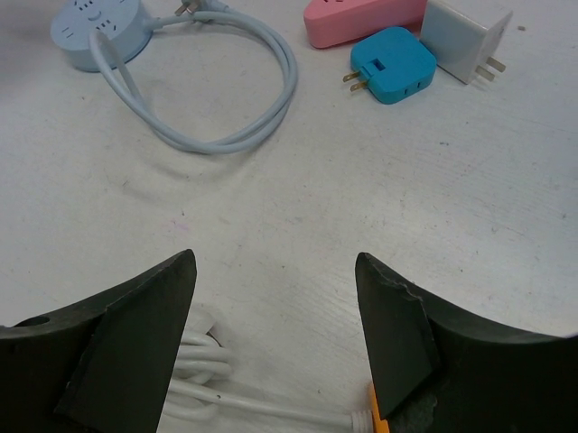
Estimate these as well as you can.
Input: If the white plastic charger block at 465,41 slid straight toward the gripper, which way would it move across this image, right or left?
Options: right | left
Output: left
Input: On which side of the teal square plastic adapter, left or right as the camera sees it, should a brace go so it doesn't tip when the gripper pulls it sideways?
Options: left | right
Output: left
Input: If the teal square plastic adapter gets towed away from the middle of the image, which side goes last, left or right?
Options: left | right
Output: left
